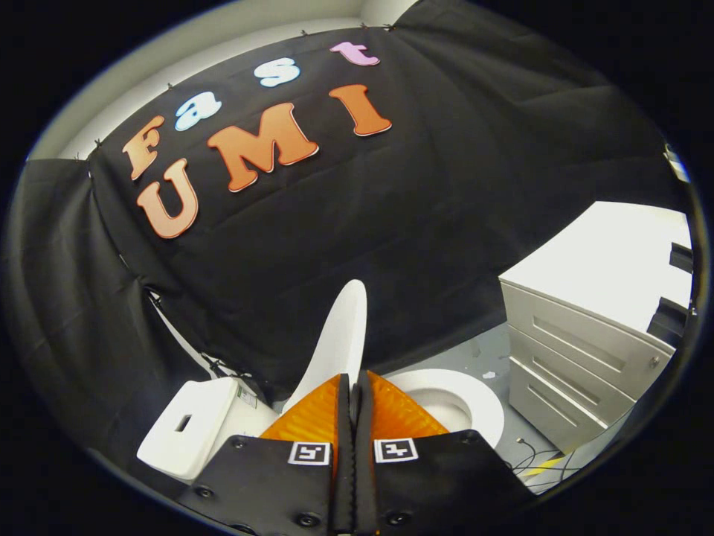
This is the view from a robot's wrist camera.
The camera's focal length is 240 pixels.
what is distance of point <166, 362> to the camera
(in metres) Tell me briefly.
Point <166, 362> sits about 0.908m away.
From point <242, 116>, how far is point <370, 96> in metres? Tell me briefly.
Around 0.608m, point to point.
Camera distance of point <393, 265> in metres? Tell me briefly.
About 1.131m from the camera.
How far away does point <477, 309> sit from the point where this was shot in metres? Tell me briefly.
About 1.286m.
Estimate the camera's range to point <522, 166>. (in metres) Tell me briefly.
0.963m or so.
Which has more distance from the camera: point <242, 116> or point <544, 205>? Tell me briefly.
Point <544, 205> lies farther out.
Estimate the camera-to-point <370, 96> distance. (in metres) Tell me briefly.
0.845m from the camera.
